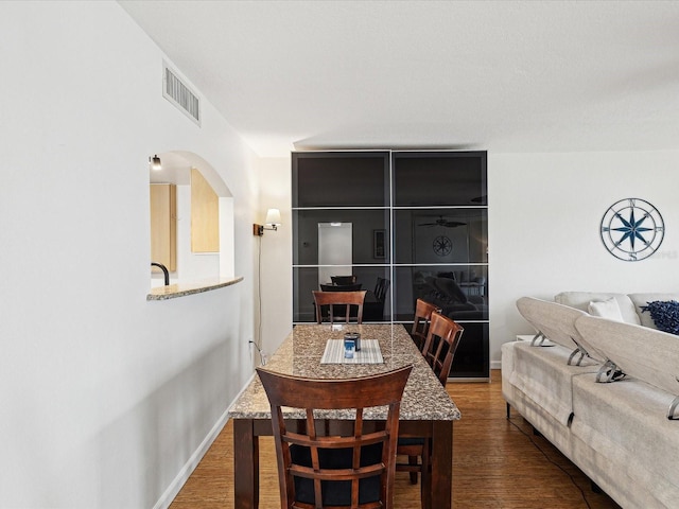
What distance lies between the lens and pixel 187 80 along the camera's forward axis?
8.50 ft

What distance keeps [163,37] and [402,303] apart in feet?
10.5

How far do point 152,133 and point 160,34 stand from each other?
48 cm

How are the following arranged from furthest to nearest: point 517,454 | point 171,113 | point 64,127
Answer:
point 517,454 > point 171,113 > point 64,127

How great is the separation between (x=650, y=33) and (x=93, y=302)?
9.39 feet

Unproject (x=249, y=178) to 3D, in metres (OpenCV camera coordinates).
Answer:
(-0.92, -0.78, 4.32)

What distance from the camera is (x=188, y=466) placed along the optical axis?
2.52 meters

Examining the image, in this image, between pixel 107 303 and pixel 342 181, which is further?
pixel 342 181

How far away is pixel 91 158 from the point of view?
1.62 meters

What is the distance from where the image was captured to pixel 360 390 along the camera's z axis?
1.17 metres

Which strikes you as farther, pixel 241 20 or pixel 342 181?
pixel 342 181

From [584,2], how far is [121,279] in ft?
7.67

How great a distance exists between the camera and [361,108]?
10.4 ft

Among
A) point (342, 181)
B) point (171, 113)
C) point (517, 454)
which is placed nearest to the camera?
point (171, 113)

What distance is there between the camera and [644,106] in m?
3.20

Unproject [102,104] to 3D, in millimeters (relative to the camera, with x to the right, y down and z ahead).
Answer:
(-954, -604, 1687)

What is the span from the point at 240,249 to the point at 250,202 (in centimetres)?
69

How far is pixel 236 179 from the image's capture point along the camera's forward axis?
148 inches

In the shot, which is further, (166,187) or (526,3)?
(166,187)

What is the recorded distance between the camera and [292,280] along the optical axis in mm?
4426

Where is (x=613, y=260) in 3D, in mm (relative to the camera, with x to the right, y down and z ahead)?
(3096, 66, 4734)

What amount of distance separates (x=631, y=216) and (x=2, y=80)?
5.52 m

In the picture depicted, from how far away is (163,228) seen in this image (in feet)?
15.6
